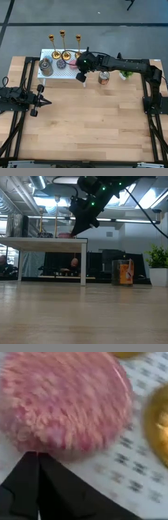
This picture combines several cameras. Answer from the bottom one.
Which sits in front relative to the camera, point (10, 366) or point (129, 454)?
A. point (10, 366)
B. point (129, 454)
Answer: A.
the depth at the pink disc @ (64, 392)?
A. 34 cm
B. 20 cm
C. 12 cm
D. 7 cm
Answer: C.
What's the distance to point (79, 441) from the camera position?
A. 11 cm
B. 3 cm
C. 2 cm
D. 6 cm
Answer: A.
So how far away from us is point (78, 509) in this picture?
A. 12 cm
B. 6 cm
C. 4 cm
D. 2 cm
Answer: B.
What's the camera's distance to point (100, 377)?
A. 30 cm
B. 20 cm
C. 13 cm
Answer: C.
